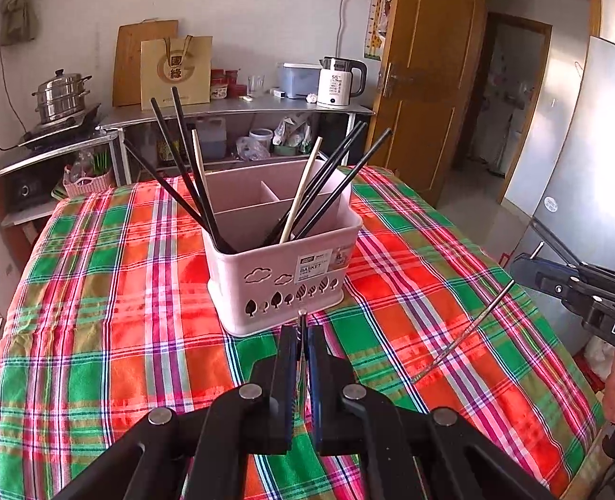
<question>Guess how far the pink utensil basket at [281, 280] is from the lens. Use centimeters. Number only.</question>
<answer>27</answer>
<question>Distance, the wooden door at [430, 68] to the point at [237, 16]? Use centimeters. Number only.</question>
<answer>104</answer>
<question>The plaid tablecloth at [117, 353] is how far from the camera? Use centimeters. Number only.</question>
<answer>24</answer>
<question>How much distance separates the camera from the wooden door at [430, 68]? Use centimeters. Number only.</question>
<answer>124</answer>
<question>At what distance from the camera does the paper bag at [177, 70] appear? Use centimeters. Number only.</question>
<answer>97</answer>
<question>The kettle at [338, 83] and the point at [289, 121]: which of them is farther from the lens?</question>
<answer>point at [289, 121]</answer>
